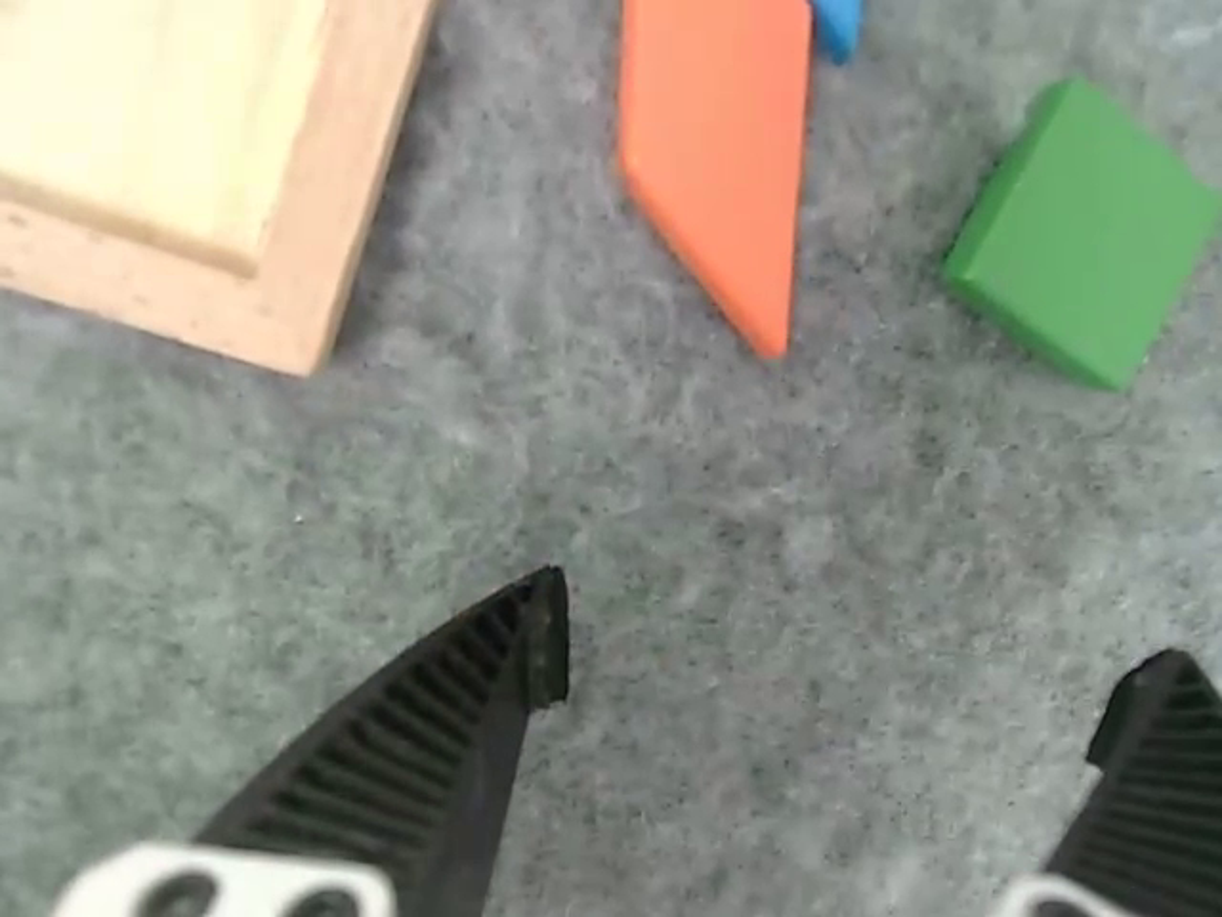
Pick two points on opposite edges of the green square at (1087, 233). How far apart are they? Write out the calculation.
Physical span ≈ 3.6 cm
Endpoints: (1020, 339), (1149, 137)
Span in the image = sqrt((1149 - 1020)^2 + (339 - 137)^2) = 240 px
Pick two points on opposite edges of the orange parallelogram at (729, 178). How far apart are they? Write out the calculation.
Physical span ≈ 2.5 cm
Endpoints: (625, 178), (800, 178)
Span in the image = 800 - 625 = 175 px
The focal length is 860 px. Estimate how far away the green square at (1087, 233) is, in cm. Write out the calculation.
Depth = focal length * physical span / span in the image = 860 * 3.6 / 240 = 12.9 cm
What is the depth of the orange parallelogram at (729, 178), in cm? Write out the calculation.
Depth = focal length * physical span / span in the image = 860 * 2.5 / 175 = 12.3 cm
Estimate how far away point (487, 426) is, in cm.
12.4
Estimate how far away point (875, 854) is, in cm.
15.0
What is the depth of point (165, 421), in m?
0.115
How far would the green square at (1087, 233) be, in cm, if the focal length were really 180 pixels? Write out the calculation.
Depth = focal length * physical span / span in the image = 180 * 3.6 / 240 = 2.7 cm
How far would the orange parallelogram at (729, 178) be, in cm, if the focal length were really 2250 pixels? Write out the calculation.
Depth = focal length * physical span / span in the image = 2250 * 2.5 / 175 = 32.1 cm
